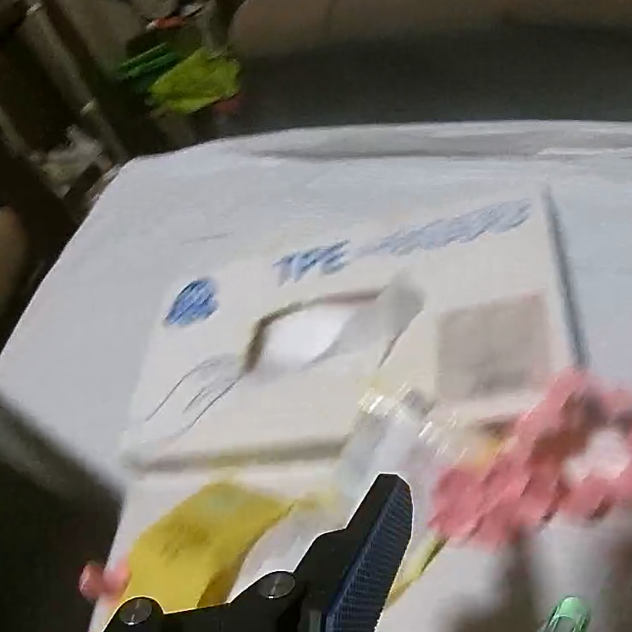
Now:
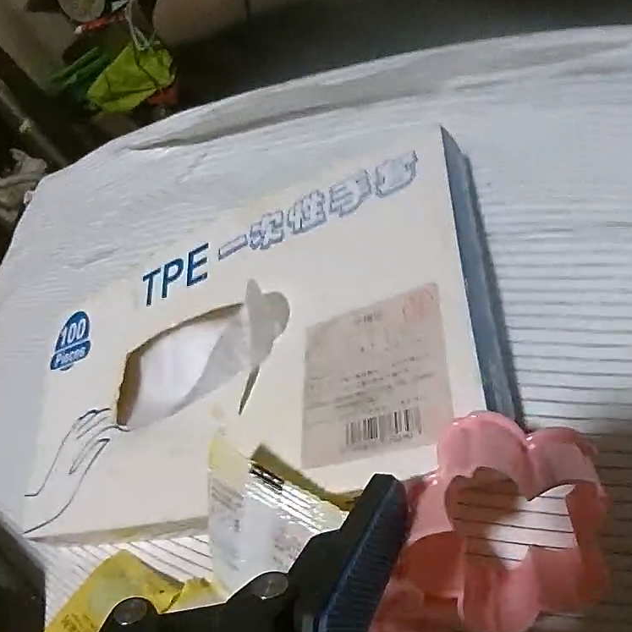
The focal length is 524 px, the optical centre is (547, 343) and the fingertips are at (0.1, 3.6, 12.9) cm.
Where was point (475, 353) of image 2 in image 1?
[567, 340]
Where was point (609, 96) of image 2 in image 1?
out of view
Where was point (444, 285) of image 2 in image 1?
[546, 295]
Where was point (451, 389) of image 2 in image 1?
[551, 361]
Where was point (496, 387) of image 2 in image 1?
[580, 364]
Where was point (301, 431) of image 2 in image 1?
[436, 382]
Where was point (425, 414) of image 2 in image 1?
[533, 375]
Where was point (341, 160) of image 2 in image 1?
[462, 197]
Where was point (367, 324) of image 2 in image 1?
[487, 315]
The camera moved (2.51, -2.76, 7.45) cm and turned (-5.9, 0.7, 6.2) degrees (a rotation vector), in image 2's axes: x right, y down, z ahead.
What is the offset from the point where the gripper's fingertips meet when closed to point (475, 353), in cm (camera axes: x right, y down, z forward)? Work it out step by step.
Same point in image 1: (567, 340)
Lens distortion: small
Without the rotation = (567, 340) rotated by (5.9, -0.7, -6.2) degrees = (557, 284)
Shift in x = 557 - 475 = 82 px
Pixels from centre = 557 - 547 = 10 px
Depth = (focal length · move right - pixels from centre · move ahead) / shift = (524 · 2.51 - 10 · 7.45) / 82 = (1315.24 - 74.5) / 82 = 1240.74 / 82 = 15.1 cm
Right of the camera = (x - centre x) · depth / focal length = (475 - 547) · 15.1 / 524 = -2.1 cm
Down from the camera = (y - centre y) · depth / focal length = (353 - 343) · 15.1 / 524 = 0.3 cm
Offset = (right, down, depth) - fingertips = (-2.1, 0.3, 15.1) - (0.1, 3.6, 12.9) = (-2.2, -3.3, 2.2) cm
Between the fingers? no
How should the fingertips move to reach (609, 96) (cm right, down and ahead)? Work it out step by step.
Same point in image 1: out of view, so can't triangulate
Estimated depth ≈ 19.4 cm
Right of the camera ≈ 2.5 cm
Down from the camera ≈ -10.0 cm
Offset = (right, down, depth) - fingertips = (2.5, -10.0, 19.4) - (0.1, 3.6, 12.9) = (2.4, -13.6, 6.5) cm
Between the fingers? no
